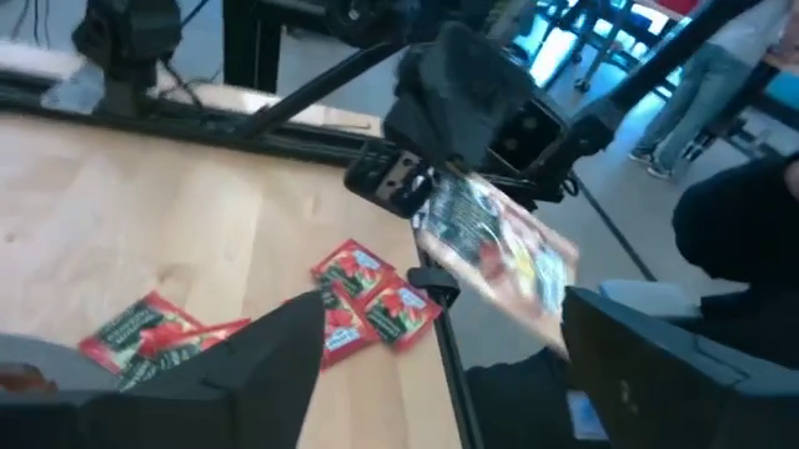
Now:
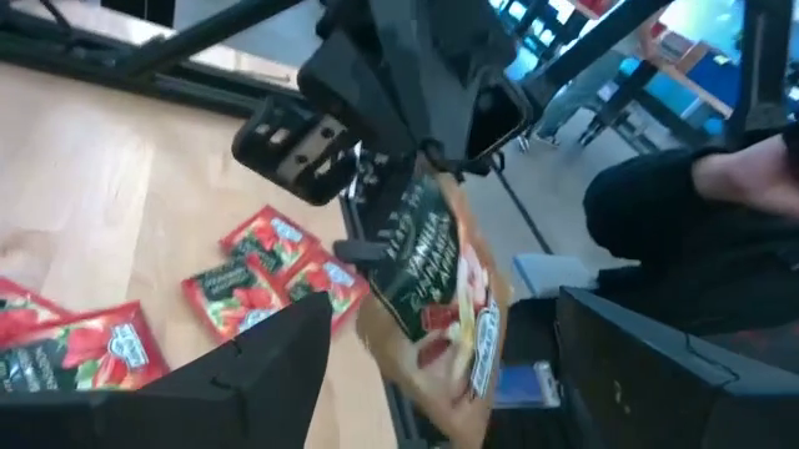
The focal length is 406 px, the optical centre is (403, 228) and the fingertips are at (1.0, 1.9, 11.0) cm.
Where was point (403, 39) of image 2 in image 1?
[440, 93]
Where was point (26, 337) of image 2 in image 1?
[176, 342]
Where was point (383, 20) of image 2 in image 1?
[429, 83]
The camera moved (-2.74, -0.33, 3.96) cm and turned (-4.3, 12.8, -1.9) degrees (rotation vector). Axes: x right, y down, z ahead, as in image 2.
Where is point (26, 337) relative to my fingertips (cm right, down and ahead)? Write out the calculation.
Same point in image 1: (176, 342)
Lens distortion: small
Corrected for the turn = (176, 342) rotated by (4.3, -12.8, 1.9) degrees = (40, 316)
Shift in y = 316 - 337 = -21 px
Pixels from centre = 316 - 228 = 88 px
Depth = (focal length * move down - pixels from centre * move ahead) / shift = (406 * (-0.33) - 88 * 3.96) / (-21) = (-133.98 - 348.48) / (-21) = -482.46 / (-21) = 23.0 cm
Right of the camera ≈ -21.6 cm
Down from the camera ≈ 6.3 cm
Offset = (right, down, depth) - fingertips = (-21.6, 6.3, 23.0) - (1.0, 1.9, 11.0) = (-22.6, 4.4, 12.0) cm
Would closing now pinch that exact spot? no
